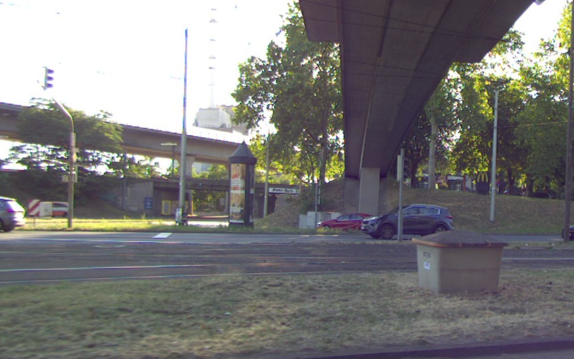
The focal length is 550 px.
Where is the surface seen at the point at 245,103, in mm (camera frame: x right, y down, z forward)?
(-3641, -6771, 53657)

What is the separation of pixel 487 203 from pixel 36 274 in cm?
3933

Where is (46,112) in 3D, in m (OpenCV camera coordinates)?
(-32.67, -8.73, 85.73)

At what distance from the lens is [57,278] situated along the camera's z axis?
27.2 ft

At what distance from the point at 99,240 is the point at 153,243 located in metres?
1.35

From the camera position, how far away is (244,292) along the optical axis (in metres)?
7.53

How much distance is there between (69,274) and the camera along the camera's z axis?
874cm

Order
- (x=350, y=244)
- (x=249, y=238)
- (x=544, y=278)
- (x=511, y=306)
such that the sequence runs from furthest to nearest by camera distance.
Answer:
(x=249, y=238) → (x=350, y=244) → (x=544, y=278) → (x=511, y=306)

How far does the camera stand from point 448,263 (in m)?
8.16

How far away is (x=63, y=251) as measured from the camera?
12.4m

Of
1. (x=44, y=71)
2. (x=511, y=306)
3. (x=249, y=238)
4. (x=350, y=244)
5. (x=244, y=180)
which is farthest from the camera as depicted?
(x=244, y=180)

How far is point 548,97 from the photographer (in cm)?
4543

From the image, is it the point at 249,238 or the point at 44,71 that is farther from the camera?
the point at 44,71

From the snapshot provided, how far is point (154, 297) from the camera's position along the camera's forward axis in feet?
23.1

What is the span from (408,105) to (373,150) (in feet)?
30.6

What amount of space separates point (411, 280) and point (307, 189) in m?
43.3

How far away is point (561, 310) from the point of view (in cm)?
620

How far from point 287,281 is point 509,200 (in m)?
39.7

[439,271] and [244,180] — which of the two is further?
[244,180]

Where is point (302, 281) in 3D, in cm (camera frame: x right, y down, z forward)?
(25, 149, 846)

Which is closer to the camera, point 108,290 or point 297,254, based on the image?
point 108,290

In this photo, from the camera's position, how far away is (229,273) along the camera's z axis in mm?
8980

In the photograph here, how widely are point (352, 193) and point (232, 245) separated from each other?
34.2 meters
